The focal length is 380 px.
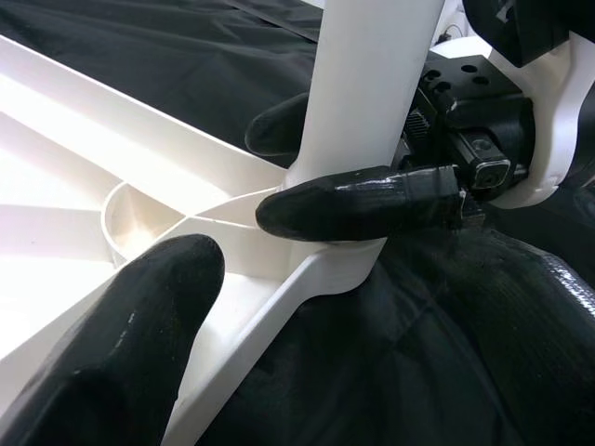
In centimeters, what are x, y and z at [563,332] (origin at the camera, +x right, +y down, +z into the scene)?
(4.3, 1.8, 6.1)

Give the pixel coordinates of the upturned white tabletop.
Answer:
(112, 185)

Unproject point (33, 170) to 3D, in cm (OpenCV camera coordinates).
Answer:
(-15.2, -2.9, 21.3)

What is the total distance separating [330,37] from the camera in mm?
115

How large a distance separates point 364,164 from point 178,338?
8.3 cm

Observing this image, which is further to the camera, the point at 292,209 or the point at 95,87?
the point at 95,87

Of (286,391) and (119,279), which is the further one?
(286,391)

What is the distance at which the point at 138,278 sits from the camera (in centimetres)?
6.8

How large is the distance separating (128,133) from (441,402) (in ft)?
0.703

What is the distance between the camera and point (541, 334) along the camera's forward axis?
6.4 cm

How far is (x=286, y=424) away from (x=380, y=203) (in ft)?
0.314

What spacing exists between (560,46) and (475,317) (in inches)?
3.59

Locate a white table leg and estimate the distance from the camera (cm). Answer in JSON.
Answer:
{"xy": [372, 103], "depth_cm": 12.3}

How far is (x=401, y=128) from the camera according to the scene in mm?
129

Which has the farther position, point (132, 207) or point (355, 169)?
point (132, 207)

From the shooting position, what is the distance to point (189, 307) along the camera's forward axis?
7.6 centimetres

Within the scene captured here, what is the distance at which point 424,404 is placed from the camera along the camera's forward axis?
16.7 cm

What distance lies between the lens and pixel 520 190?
0.144 meters

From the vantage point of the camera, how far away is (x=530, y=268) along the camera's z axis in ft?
0.231
